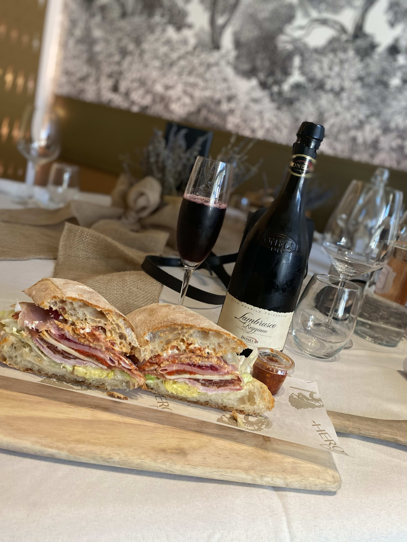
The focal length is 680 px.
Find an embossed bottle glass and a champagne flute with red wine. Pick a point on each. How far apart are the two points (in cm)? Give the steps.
Embossed bottle glass: at (274, 257), depth ≈ 85.4 cm
Champagne flute with red wine: at (202, 214), depth ≈ 90.4 cm
Difference in the image plane ≈ 10.8 cm
Depth difference = 90.4 − 85.4 = 5.0 cm
Straight-line distance = √(difference in the image plane² + depth difference²) = √(10.8² + 5.0²) = 11.9 cm
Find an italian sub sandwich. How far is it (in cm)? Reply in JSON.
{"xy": [195, 360], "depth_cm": 74.5}
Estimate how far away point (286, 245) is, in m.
0.86
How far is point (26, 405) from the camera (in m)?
0.67
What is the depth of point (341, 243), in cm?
107.1
